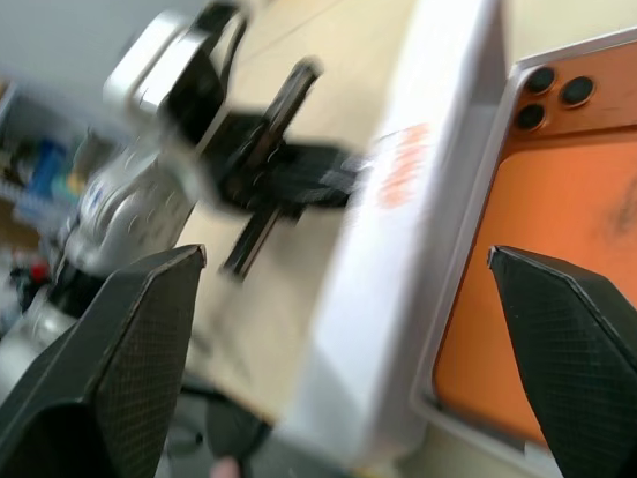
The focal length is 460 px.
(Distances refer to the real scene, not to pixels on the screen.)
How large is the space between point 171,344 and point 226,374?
0.950 feet

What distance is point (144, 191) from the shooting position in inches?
11.48

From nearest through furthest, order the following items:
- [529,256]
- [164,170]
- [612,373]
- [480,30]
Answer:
[612,373] → [529,256] → [480,30] → [164,170]

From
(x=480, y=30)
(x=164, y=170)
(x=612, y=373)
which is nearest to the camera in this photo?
(x=612, y=373)

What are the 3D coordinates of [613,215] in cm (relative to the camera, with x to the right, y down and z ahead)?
(11.2, -0.9, 17.3)

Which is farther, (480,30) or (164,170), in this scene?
(164,170)

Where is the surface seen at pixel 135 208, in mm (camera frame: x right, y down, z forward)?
(-117, -20, 291)

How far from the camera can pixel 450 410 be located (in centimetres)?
19.2

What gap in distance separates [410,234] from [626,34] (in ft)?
0.438

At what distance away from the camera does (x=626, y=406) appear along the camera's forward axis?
0.061 m

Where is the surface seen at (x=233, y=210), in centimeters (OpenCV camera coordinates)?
(-5.0, -1.7, 26.9)

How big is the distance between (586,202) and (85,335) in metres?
0.185

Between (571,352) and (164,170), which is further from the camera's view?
(164,170)

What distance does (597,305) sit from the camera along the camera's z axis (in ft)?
0.223

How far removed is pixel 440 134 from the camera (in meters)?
0.166

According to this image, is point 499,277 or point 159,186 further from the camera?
point 159,186

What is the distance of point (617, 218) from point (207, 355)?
0.318 metres

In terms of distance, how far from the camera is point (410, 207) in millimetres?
164

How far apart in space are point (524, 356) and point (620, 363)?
2.8cm

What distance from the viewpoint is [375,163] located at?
180 millimetres

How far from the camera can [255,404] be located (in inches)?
12.21

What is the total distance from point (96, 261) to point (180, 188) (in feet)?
0.233

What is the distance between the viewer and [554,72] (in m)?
0.216
